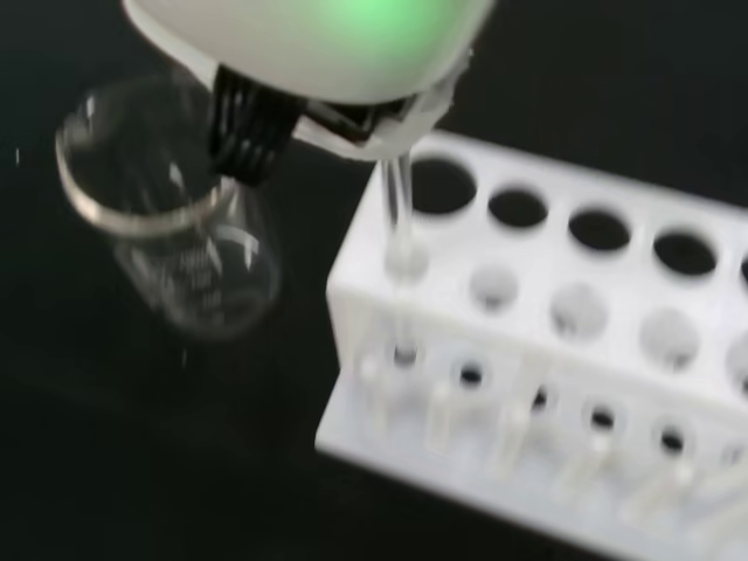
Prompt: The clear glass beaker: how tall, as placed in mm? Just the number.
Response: 98

